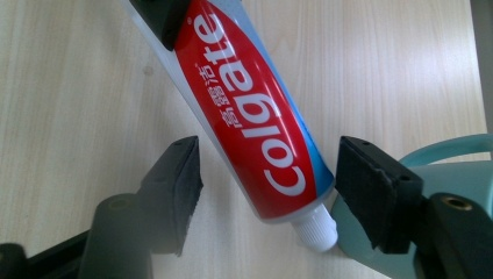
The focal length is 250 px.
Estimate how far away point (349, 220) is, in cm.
18.4
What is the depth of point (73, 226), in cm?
12.6
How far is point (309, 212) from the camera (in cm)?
9.7
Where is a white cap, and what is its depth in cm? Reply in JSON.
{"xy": [314, 226], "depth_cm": 10.1}
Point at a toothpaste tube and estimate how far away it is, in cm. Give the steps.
Pixel: (206, 43)
Endpoints: (209, 135), (284, 87)
Size in pixels = sqrt((284 - 209)^2 + (135 - 87)^2) = 89 px
Real size: about 3.4 cm
Depth = focal length * real size / size in pixels = 250 * 3.4 / 89 = 9.6 cm
